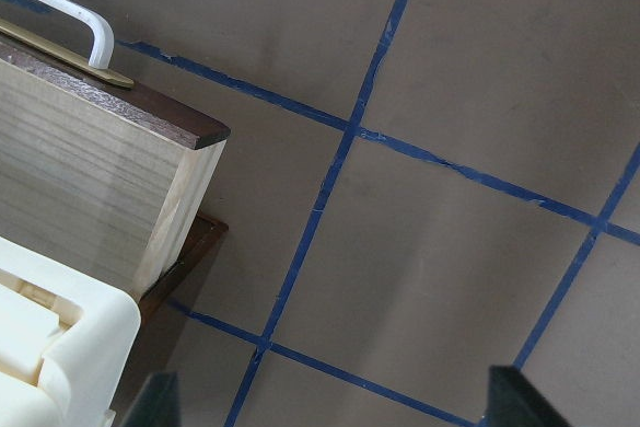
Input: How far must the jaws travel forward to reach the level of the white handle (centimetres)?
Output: 16.8
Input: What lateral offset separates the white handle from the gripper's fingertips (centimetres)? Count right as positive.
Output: -12.9
